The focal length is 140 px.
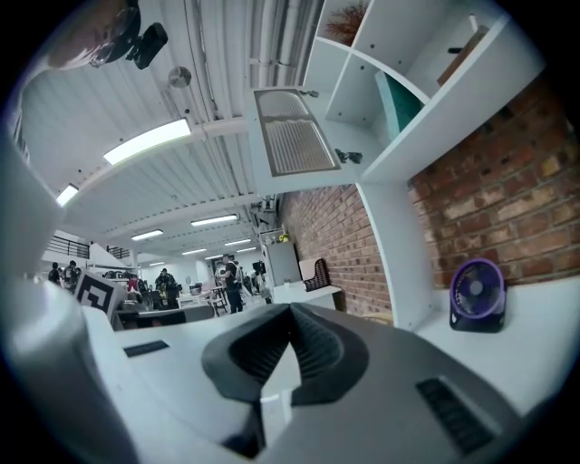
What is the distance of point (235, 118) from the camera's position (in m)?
1.356

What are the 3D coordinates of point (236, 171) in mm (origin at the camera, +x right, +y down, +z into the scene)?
(-1000, -1158, 2343)

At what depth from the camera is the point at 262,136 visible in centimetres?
38.7

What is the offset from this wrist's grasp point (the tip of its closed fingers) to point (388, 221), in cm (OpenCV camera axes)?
(30.6, -9.0, 26.0)

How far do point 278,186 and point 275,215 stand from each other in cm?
359.6

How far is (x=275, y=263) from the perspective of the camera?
8.085 feet

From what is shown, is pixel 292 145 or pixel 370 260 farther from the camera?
pixel 370 260

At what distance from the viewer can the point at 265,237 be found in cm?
302.8

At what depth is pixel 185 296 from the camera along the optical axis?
240.9 cm

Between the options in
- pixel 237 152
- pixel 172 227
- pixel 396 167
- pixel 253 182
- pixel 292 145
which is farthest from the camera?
pixel 172 227

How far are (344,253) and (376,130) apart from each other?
0.861 m

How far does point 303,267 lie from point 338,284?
394mm

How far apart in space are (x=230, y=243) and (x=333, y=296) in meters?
4.242

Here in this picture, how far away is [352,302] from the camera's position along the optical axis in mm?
1036

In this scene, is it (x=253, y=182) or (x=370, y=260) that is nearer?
(x=370, y=260)

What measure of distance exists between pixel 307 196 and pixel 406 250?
1347 mm

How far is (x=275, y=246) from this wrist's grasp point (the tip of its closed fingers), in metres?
2.472

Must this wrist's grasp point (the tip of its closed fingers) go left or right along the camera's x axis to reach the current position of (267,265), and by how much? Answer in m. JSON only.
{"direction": "left", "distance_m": 0.419}

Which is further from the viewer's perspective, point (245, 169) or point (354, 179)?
point (245, 169)

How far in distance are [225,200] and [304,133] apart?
3.204m

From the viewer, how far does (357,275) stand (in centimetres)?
93.7

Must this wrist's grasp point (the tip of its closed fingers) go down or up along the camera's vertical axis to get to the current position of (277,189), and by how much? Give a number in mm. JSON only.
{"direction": "up", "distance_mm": 167}

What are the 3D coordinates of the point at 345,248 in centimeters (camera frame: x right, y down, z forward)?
(43.7, 12.1, 103.6)

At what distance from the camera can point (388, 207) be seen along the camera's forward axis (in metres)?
0.380

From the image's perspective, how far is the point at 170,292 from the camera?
3157 mm

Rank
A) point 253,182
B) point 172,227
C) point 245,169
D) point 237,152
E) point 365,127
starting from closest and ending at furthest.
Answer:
1. point 365,127
2. point 237,152
3. point 245,169
4. point 253,182
5. point 172,227

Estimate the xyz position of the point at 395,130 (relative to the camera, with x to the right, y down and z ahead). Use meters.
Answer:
(0.411, -0.402, 0.382)
